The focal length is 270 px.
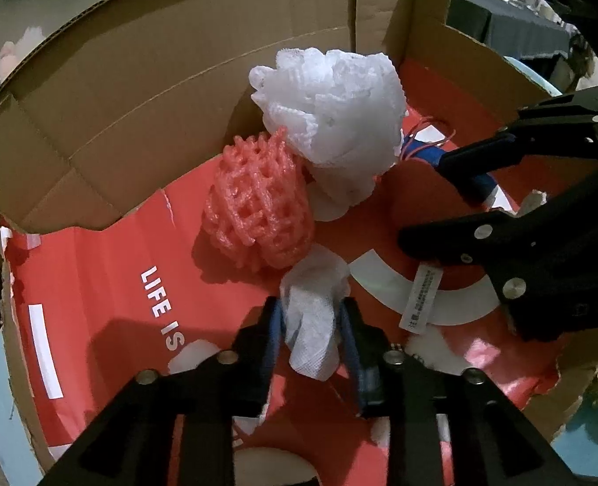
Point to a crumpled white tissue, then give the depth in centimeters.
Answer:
(313, 312), 11.5 centimeters

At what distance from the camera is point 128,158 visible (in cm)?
14.2

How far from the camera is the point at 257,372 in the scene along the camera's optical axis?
7.6 cm

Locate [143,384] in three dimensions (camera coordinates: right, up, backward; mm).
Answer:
(-47, -42, -63)

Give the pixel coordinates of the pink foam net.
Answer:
(259, 211)

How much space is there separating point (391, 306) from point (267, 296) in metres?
0.063

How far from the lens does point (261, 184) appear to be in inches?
3.87

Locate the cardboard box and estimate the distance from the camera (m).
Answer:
(135, 101), 0.117 m

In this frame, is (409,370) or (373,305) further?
(373,305)

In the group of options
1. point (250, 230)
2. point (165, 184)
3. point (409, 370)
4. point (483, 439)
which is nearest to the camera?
point (483, 439)

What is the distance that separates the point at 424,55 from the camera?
0.176m

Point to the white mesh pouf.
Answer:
(338, 119)

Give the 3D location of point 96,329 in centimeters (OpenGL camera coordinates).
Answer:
(-12.1, -5.2, -12.2)

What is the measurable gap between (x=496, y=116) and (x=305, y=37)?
0.504 ft

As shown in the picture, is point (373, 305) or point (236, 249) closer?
point (236, 249)

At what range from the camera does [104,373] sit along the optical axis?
0.109 meters

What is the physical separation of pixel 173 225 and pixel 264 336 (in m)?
0.108

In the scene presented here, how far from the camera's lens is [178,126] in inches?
5.82

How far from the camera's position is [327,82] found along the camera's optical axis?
102 millimetres

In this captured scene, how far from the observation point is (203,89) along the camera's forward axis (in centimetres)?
13.7

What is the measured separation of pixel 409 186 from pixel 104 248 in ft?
0.667
